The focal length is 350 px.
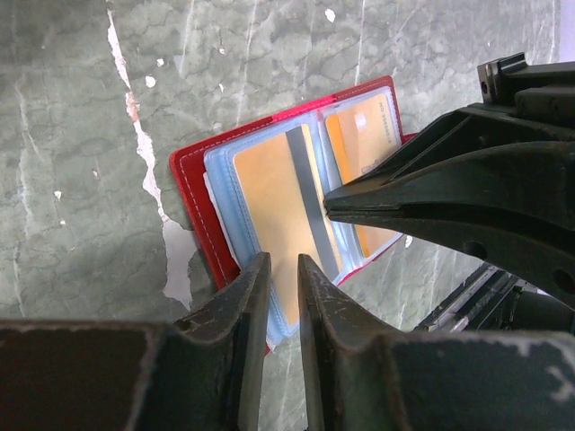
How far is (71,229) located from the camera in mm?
118

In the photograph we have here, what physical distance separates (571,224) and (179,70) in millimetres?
140

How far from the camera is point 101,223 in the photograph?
12.4 cm

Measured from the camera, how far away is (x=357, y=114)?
0.196 m

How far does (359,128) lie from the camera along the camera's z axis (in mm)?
199

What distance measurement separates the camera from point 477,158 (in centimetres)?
11.3

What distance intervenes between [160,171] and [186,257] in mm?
37

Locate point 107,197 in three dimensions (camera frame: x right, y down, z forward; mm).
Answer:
(-64, -7, 124)

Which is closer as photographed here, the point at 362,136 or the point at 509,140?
the point at 509,140

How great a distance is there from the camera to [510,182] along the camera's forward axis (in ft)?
0.343

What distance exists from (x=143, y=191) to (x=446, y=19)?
0.880 feet

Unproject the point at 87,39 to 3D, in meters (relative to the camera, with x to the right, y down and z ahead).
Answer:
(-0.067, -0.060, 0.117)

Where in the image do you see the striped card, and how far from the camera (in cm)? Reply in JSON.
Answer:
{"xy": [269, 197], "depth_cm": 15.9}

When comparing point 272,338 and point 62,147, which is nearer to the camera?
point 62,147

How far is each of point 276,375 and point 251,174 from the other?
0.107m

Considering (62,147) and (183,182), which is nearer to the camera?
(62,147)

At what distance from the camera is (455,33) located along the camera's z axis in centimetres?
28.4

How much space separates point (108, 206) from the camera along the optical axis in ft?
0.410
